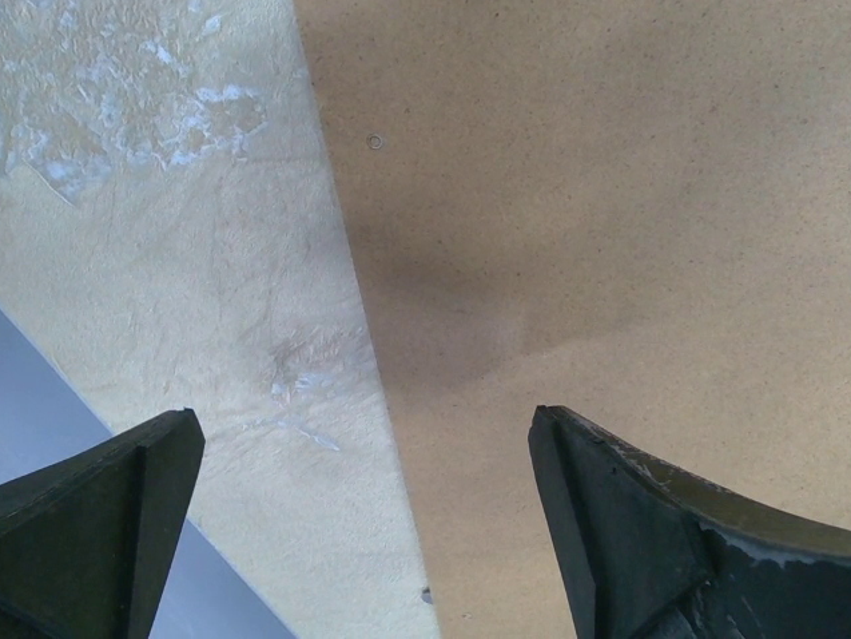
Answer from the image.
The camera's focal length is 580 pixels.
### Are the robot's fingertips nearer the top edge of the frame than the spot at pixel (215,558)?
Yes.

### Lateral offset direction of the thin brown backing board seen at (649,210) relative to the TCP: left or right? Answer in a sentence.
To center on the thin brown backing board, the arm must translate right.

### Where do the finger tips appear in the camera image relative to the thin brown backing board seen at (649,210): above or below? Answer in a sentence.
In the camera image, the finger tips are below the thin brown backing board seen at (649,210).

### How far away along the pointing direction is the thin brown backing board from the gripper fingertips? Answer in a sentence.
Projected onto the approach axis, the distance from the fingertips to the thin brown backing board comes to 3.8 centimetres.

